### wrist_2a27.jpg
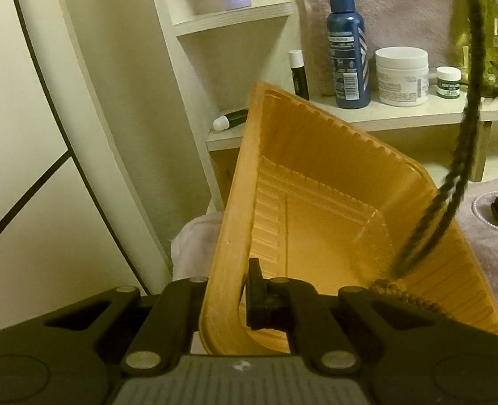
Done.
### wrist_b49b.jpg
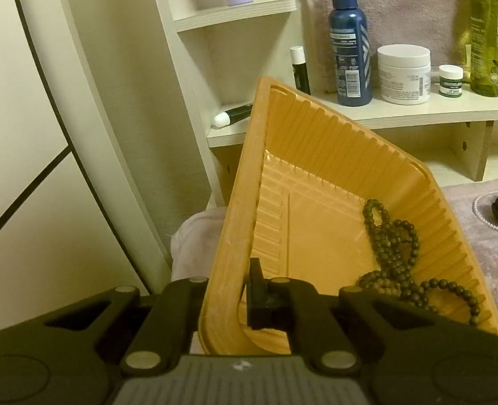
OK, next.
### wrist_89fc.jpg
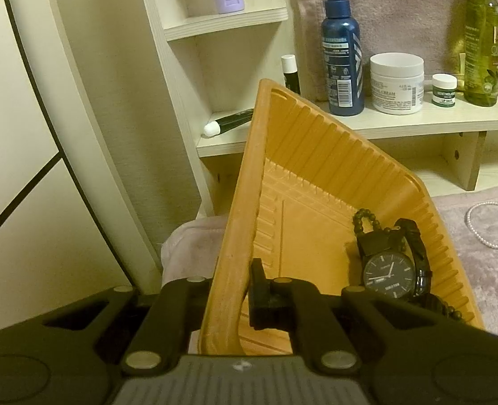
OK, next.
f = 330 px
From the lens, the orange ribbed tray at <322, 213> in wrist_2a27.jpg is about 29.7 cm away.
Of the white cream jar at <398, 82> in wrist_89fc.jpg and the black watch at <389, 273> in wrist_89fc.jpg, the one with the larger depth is the white cream jar.
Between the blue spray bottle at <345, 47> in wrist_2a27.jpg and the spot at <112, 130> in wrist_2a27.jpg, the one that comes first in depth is the blue spray bottle at <345, 47> in wrist_2a27.jpg.
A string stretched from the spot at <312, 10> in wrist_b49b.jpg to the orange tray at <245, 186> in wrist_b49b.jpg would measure 27.7 cm.
